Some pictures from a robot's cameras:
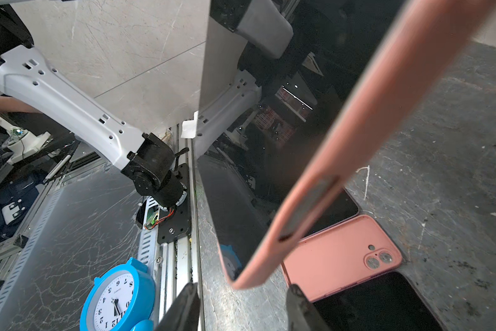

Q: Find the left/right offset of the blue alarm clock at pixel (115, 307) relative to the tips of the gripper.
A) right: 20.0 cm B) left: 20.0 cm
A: B) left: 20.0 cm
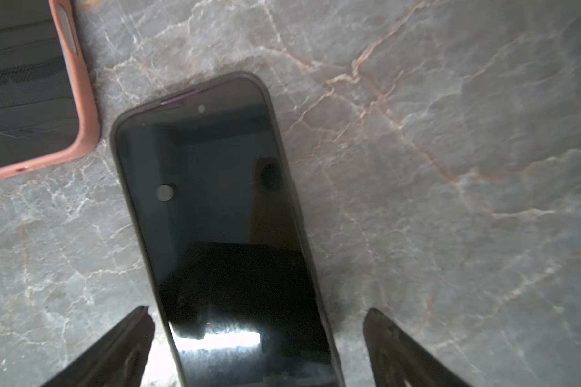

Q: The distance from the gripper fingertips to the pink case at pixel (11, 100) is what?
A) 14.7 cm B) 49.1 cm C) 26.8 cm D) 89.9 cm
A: A) 14.7 cm
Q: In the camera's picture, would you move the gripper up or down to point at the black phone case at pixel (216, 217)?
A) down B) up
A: B) up
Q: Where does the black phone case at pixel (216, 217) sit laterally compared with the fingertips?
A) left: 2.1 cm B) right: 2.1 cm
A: A) left: 2.1 cm
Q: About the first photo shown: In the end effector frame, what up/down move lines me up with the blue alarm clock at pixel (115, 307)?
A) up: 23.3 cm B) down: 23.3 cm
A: B) down: 23.3 cm
